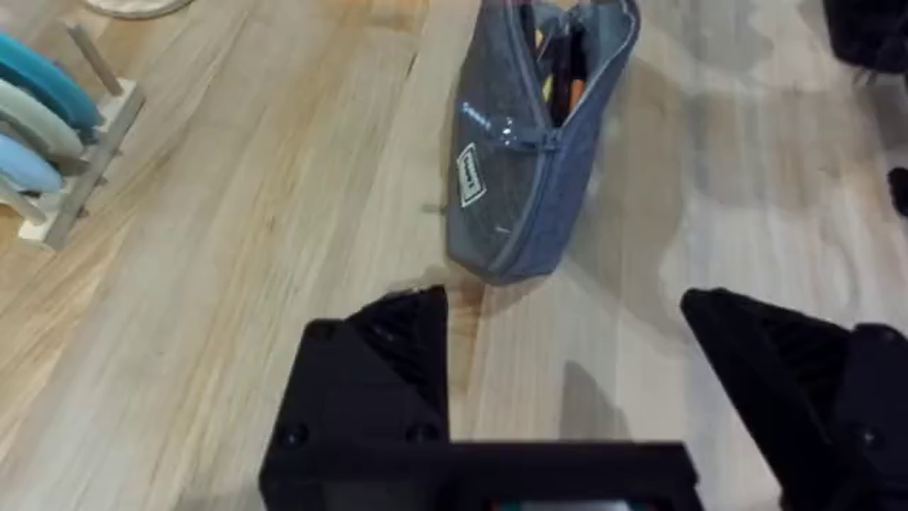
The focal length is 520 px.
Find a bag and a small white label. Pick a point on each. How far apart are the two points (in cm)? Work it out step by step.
Bag: pixel (521, 156), depth: about 28.5 cm
Small white label: pixel (468, 162), depth: about 32.5 cm
Gap in the image plane: about 2.8 cm
Depth gap = 32.5 - 28.5 = 4.0 cm
Distance = sqrt(gap in the image plane^2 + depth gap^2) = sqrt(2.8^2 + 4.0^2) = 4.9 cm
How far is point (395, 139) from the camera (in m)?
0.38
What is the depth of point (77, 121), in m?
0.30
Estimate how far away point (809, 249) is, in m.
0.39
